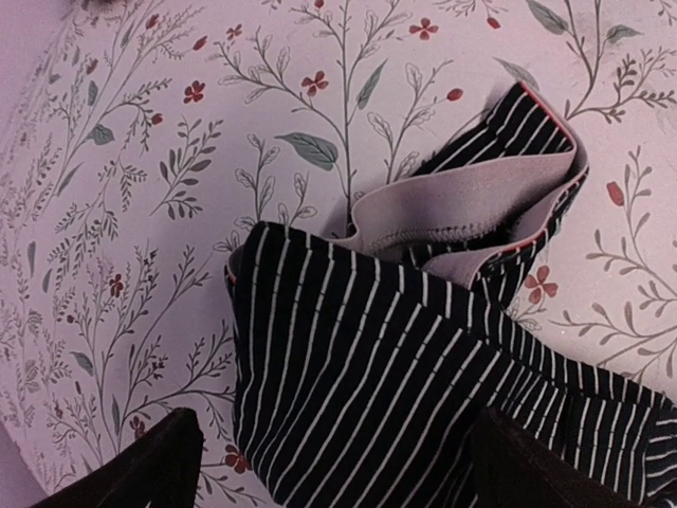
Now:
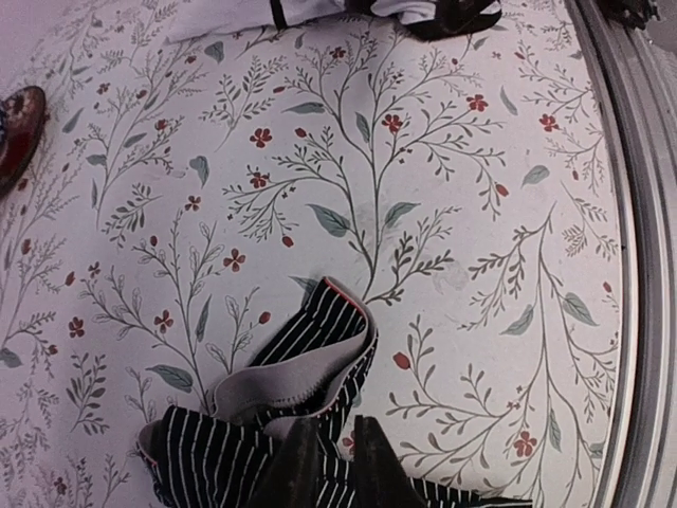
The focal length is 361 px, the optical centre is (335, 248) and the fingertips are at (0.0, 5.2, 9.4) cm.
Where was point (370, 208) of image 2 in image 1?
[590, 18]
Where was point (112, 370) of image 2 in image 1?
[228, 138]
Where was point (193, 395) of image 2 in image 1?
[333, 174]
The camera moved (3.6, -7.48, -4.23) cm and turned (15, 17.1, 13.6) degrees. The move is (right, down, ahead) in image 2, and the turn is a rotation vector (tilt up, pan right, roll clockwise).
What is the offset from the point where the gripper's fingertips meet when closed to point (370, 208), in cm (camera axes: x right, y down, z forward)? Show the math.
In image 1: (590, 18)
Lens distortion: too large to triangulate
Depth by eye ≈ 22.9 cm
Right of the camera = (x - centre x) * depth / focal length = (370 - 335) * 22.9 / 361 = 2.2 cm
Down from the camera = (y - centre y) * depth / focal length = (208 - 248) * 22.9 / 361 = -2.5 cm
Offset = (right, down, depth) - fingertips = (2.2, -2.5, 22.9) - (0.0, 5.2, 9.4) = (2.2, -7.7, 13.5) cm
Would closing now pinch that exact spot? no
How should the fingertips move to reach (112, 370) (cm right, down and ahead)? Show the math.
In image 1: (228, 138)
Lens distortion: too large to triangulate
Depth by eye ≈ 20.3 cm
Right of the camera ≈ -15.1 cm
Down from the camera ≈ 8.3 cm
Offset = (right, down, depth) - fingertips = (-15.1, 8.3, 20.3) - (0.0, 5.2, 9.4) = (-15.1, 3.1, 10.9) cm
Would closing now pinch that exact spot? no
